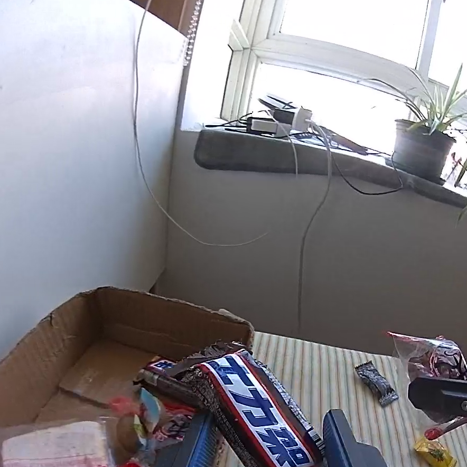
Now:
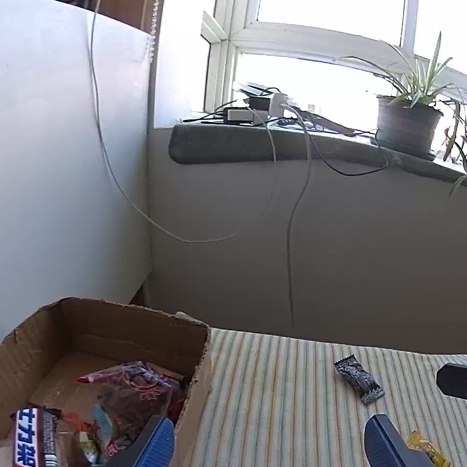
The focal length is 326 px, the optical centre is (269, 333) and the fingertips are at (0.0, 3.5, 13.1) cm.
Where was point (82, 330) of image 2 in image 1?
[116, 320]
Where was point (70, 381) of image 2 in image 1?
[102, 369]
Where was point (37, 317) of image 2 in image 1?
[73, 303]
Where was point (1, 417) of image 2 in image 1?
[30, 400]
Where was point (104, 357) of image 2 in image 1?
[135, 348]
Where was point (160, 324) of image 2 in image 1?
[201, 319]
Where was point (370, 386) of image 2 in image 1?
[386, 389]
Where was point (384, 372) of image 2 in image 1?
[397, 378]
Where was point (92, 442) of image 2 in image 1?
[141, 425]
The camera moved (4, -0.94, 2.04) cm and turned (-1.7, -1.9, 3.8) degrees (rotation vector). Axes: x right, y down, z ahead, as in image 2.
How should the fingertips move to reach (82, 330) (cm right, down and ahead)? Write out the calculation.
Match in image 1: (116, 320)
Lens distortion: too large to triangulate
Estimated depth: about 28.0 cm
Right of the camera: about -18.2 cm
Down from the camera: about -0.3 cm
Offset = (right, down, depth) - fingertips = (-18.2, -0.3, 28.0) - (0.0, 3.5, 13.1) = (-18.2, -3.8, 14.9) cm
Is that point where the fingertips would close? no
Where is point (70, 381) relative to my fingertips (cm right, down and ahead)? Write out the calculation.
Match in image 1: (102, 369)
Lens distortion: too large to triangulate
Estimated depth: about 25.6 cm
Right of the camera: about -18.3 cm
Down from the camera: about 4.3 cm
Offset = (right, down, depth) - fingertips = (-18.3, 4.3, 25.6) - (0.0, 3.5, 13.1) = (-18.3, 0.8, 12.5) cm
Is that point where the fingertips would close? no
